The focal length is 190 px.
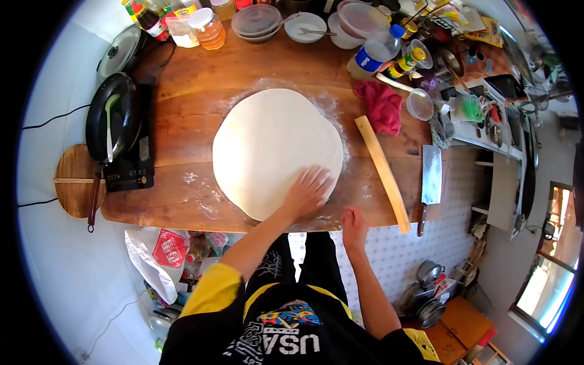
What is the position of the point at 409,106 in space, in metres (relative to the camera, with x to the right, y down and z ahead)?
(0.353, -0.267, 0.507)

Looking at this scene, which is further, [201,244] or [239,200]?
[201,244]

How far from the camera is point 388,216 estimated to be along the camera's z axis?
581 mm

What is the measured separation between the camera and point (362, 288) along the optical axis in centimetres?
37.4

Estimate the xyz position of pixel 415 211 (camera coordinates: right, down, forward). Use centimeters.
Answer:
(40.9, 9.1, 59.4)

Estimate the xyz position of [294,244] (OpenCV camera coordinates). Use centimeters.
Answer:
(-6.3, 41.7, 129.8)

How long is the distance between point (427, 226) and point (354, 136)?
1368 mm

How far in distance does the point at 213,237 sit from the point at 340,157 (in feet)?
3.07

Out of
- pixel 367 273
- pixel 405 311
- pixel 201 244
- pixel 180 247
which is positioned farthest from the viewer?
pixel 405 311

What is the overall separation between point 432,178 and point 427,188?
1.76 inches

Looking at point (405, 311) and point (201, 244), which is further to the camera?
point (405, 311)

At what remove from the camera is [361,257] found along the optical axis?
1.355 feet

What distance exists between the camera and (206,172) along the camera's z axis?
50.3cm

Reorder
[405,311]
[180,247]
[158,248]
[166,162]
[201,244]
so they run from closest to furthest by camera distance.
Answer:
1. [166,162]
2. [158,248]
3. [180,247]
4. [201,244]
5. [405,311]

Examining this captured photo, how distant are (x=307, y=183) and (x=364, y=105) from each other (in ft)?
0.96

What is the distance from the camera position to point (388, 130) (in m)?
0.52

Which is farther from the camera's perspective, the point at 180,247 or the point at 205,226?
the point at 180,247

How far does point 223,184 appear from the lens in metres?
0.51

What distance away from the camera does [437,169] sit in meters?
0.58

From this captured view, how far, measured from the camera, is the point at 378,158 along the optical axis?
51.5cm

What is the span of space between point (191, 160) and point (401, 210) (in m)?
0.68

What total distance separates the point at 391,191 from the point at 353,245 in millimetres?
229

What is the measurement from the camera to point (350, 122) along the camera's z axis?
518 mm
